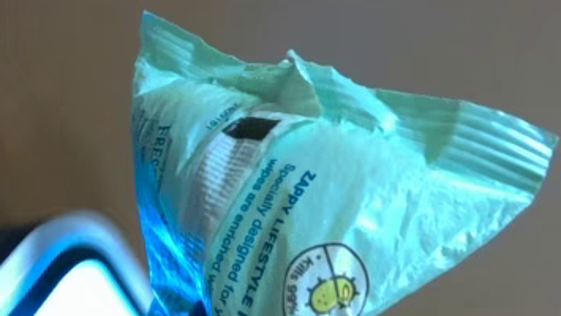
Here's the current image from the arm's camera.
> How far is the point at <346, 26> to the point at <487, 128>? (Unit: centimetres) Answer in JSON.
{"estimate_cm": 11.5}
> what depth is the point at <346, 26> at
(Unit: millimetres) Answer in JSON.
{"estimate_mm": 189}
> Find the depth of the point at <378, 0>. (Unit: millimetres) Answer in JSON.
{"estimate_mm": 185}
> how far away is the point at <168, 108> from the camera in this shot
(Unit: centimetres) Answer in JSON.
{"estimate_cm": 9.3}
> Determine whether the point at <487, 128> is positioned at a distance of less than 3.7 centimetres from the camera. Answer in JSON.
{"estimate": false}
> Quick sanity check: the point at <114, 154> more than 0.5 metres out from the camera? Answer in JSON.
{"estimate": false}
